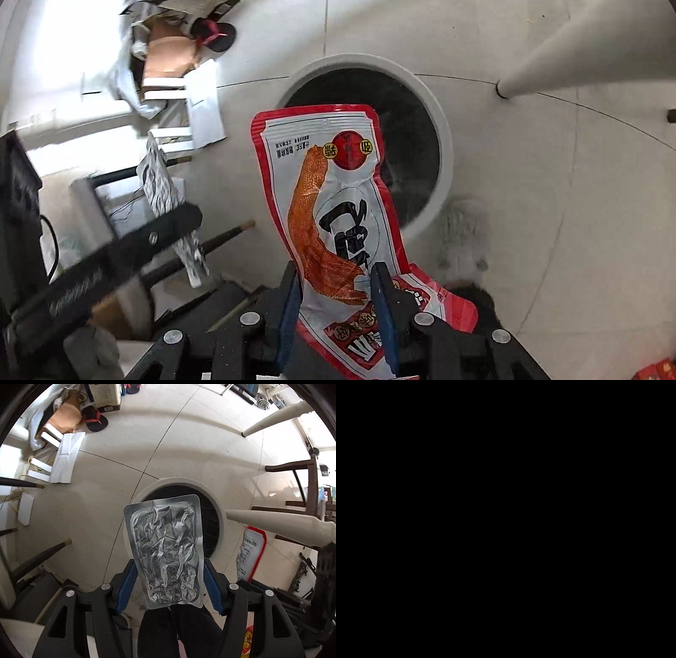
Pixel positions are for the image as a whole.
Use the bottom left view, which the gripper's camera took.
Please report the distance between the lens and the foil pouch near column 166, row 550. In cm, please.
Around 9.7 centimeters.

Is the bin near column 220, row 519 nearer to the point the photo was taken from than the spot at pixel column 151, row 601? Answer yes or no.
No

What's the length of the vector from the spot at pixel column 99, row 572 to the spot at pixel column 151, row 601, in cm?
53.6 centimeters

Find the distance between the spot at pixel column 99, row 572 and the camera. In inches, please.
20.5 inches or so.

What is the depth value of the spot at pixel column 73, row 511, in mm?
Close to 455 millimeters.

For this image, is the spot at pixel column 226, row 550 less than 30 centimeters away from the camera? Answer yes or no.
No

